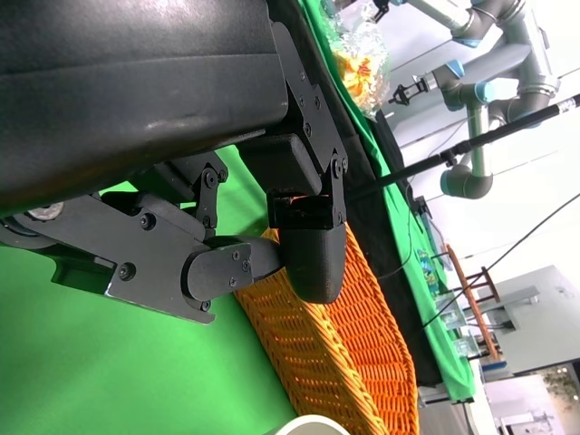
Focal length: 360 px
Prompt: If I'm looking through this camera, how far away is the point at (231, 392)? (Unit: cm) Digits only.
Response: 28.8

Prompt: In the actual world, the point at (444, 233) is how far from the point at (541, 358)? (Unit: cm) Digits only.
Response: 98.9

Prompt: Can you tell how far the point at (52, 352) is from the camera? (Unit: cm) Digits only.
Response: 18.5

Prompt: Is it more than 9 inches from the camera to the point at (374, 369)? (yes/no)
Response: yes

